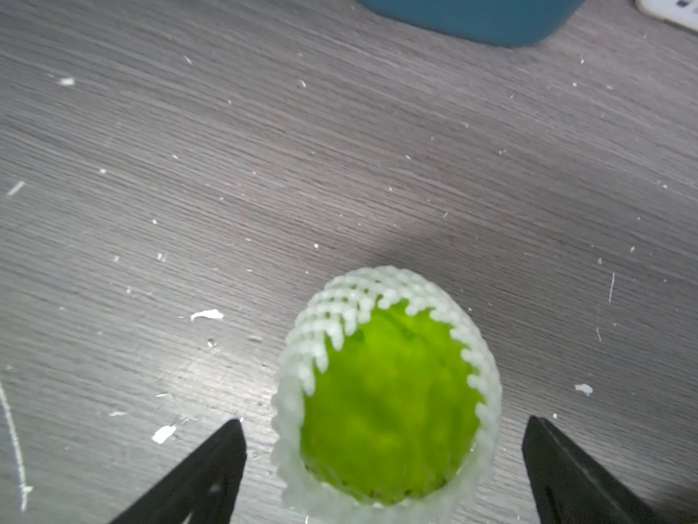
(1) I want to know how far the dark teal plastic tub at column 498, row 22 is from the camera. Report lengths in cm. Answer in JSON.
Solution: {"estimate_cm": 14.7}
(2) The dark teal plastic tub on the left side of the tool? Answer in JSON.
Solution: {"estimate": false}
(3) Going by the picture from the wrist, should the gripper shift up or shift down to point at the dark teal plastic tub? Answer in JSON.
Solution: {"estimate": "up"}
